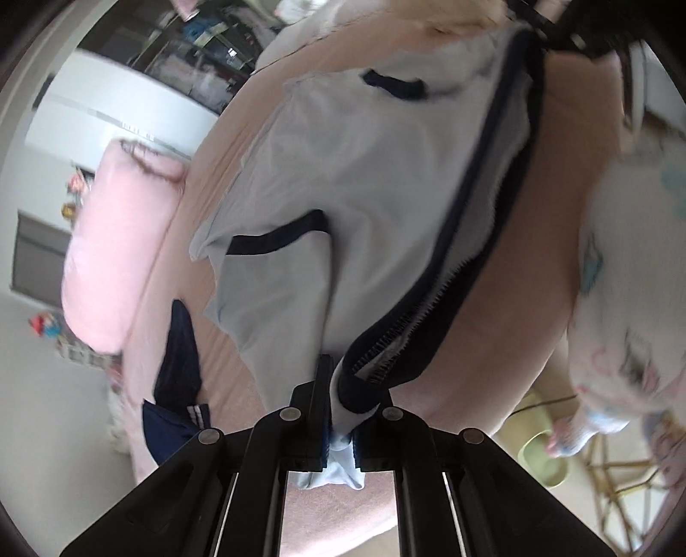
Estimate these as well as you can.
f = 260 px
Query: Tell me which of point x=367, y=136 and point x=208, y=315 sits nearer to the lens.
Result: Pretty sure it's point x=367, y=136.
Query: Please report the distance between the lens and point x=134, y=320.
Result: Depth: 76.9 centimeters.
Query: Compare point x=318, y=133 with point x=143, y=265: which one is closer to the camera?
Result: Point x=318, y=133, it seems.
Query: Let me check the distance from point x=147, y=129 to point x=143, y=265.
Result: I'd say 164.5 centimeters.
